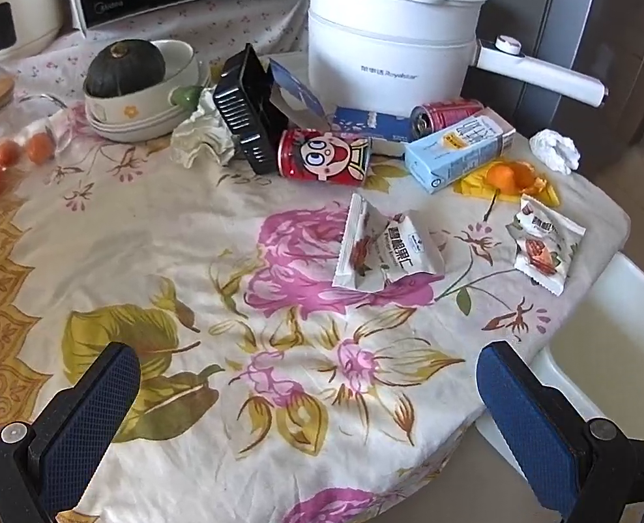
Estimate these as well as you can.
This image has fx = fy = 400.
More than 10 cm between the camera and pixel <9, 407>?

Yes

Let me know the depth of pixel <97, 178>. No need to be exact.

40 cm

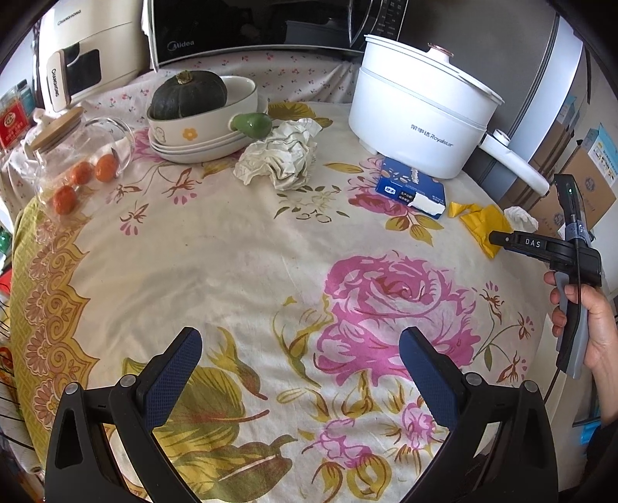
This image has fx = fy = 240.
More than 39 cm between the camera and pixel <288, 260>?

No

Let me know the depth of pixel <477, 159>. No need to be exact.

42 cm

